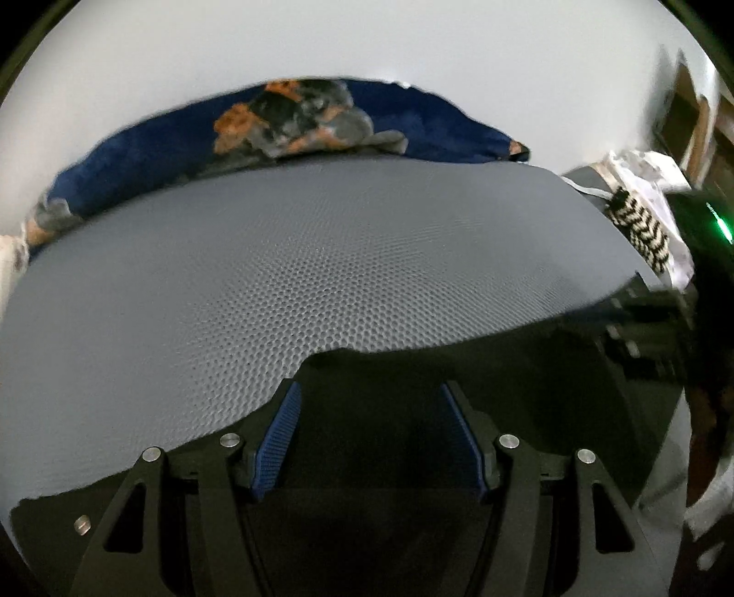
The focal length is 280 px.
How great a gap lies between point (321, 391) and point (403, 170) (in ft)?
1.17

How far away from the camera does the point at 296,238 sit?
26.5cm

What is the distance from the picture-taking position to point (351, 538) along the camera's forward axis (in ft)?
0.34

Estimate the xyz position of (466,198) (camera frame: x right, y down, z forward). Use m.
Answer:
(0.141, -0.158, 0.362)

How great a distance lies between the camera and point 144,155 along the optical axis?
25.1cm

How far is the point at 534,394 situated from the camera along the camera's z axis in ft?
0.59

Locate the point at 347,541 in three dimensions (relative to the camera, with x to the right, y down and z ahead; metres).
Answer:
(-0.009, 0.108, 0.102)

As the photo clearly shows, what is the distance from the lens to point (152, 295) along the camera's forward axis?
20.3 cm

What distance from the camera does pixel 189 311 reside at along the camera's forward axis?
19.8 cm

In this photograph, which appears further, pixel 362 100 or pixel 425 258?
pixel 362 100

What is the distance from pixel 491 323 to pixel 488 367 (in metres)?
0.05

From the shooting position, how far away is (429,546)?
10.0 centimetres

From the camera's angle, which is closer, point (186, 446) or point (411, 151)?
point (186, 446)

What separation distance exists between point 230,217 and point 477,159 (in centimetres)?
44.7

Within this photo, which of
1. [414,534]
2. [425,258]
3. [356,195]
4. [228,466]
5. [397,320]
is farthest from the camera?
[356,195]

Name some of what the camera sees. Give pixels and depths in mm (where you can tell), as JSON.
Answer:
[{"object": "grey mesh mattress", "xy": [321, 257]}, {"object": "dark blue flowered blanket", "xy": [321, 119], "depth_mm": 332}]

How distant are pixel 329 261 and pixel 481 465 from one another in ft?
0.69

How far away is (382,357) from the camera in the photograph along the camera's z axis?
7.28 inches
